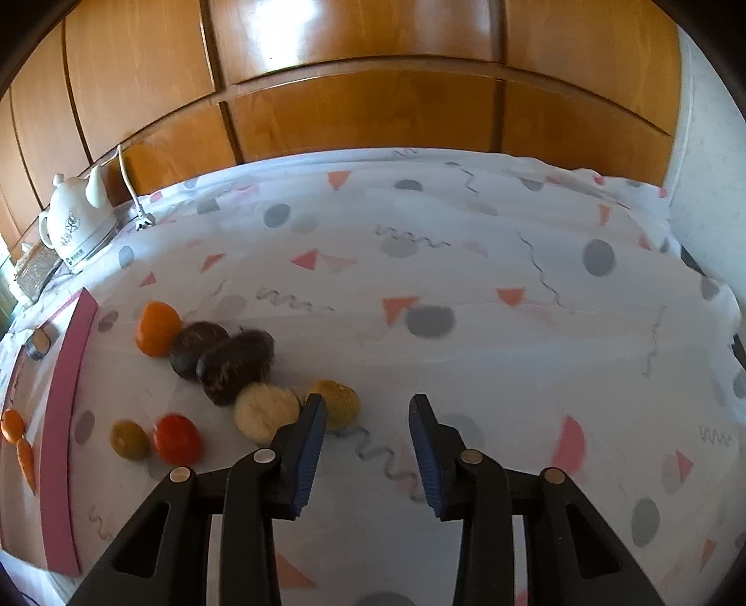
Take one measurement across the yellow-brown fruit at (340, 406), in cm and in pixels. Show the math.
Physical size ≈ 2.5 cm
Edges: (327, 380), (350, 426)
Size in pixels = √((350 - 327)² + (426 - 380)²) = 51 px
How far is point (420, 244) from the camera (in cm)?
23.6
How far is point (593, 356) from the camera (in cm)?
14.6
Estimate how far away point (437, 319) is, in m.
0.179
